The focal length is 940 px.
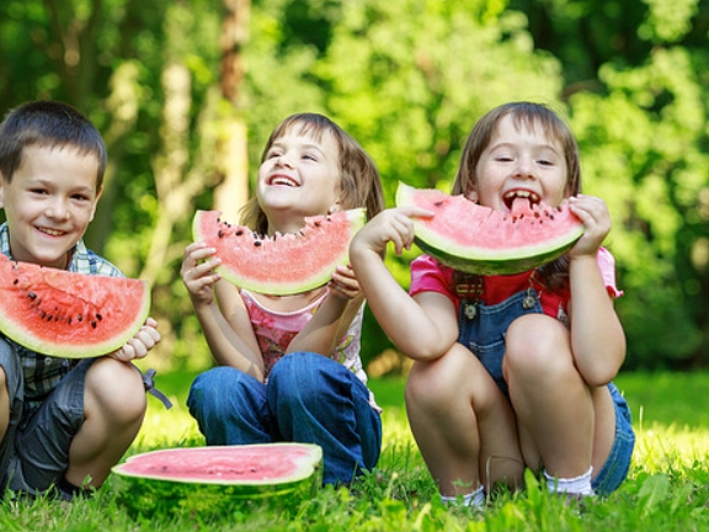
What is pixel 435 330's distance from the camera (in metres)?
2.96

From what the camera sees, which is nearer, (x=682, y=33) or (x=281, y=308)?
(x=281, y=308)

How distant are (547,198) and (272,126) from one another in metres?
13.1

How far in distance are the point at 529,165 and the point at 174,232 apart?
16940 mm

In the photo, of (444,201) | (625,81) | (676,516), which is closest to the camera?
(676,516)

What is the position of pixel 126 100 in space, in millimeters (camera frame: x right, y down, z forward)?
(-4212, -3054, 17152)

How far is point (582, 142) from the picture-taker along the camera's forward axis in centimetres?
1620

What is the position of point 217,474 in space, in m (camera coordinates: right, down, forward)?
(-0.41, 0.62, 2.76)

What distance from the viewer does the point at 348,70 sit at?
51.2 ft

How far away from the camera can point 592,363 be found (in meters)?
2.90

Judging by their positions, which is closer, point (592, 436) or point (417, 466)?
point (592, 436)

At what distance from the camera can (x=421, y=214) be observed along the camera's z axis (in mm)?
3128

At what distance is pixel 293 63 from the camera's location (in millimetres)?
16918

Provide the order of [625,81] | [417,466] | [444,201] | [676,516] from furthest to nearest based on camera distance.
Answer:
[625,81], [417,466], [444,201], [676,516]

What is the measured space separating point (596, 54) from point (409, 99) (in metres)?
5.79

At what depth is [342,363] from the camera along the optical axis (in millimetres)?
3640

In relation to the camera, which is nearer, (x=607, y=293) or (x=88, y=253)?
(x=607, y=293)

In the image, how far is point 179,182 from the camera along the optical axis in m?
18.7

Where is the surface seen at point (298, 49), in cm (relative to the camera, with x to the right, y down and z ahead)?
(-105, -406, 1756)

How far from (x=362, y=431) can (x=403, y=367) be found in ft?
46.0

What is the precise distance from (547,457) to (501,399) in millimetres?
239

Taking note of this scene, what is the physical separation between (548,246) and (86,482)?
5.74 ft

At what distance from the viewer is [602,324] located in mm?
2905
